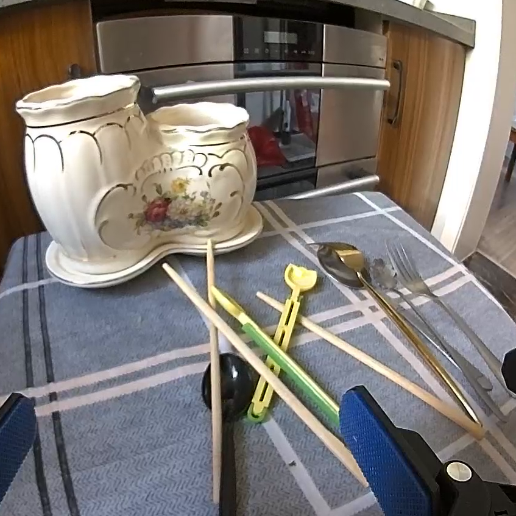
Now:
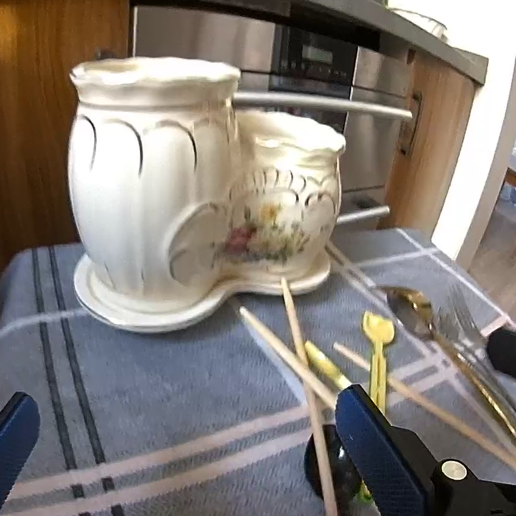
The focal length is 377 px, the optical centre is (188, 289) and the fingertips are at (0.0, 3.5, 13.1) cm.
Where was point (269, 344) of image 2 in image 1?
[186, 292]
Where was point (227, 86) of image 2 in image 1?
[121, 96]
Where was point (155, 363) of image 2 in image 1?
[102, 313]
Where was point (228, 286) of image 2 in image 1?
[162, 249]
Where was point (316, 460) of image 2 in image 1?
[210, 383]
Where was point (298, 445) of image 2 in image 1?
[202, 371]
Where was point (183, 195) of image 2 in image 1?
[95, 182]
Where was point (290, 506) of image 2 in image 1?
[186, 418]
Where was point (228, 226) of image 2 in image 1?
[142, 200]
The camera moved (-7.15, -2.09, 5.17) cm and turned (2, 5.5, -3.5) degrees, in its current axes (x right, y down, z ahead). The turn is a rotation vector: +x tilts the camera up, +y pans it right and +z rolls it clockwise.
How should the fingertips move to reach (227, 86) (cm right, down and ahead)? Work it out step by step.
In image 1: (121, 96)
Lens distortion: too large to triangulate
Depth by eye ≈ 15.1 cm
Right of the camera ≈ 1.8 cm
Down from the camera ≈ -9.1 cm
From the fingertips = (right, down, depth) - fingertips = (1.8, -9.1, 15.1) - (0.0, 3.5, 13.1) = (1.8, -12.6, 2.0) cm
Would closing now pinch that exact spot? no
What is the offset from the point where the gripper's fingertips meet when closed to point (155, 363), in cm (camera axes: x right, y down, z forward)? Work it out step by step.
In image 1: (102, 313)
Lens distortion: small
With the camera's turn undone = (102, 313) rotated by (-2, -5.5, 3.5) degrees = (61, 321)
Shift in x = 61 - 155 = -94 px
Pixels from centre = 61 - 188 = -127 px
Depth = (focal length * move right - pixels from centre * move ahead) / shift = (377 * (-7.15) - (-127) * 5.17) / (-94) = (-2695.55 - (-656.59)) / (-94) = -2038.96 / (-94) = 21.7 cm
Right of the camera = (x - centre x) * depth / focal length = (155 - 188) * 21.7 / 377 = -1.9 cm
Down from the camera = (y - centre y) * depth / focal length = (363 - 289) * 21.7 / 377 = 4.3 cm
From the fingertips = (right, down, depth) - fingertips = (-1.9, 4.3, 21.7) - (0.0, 3.5, 13.1) = (-1.9, 0.8, 8.6) cm
Would closing now pinch that exact spot? no
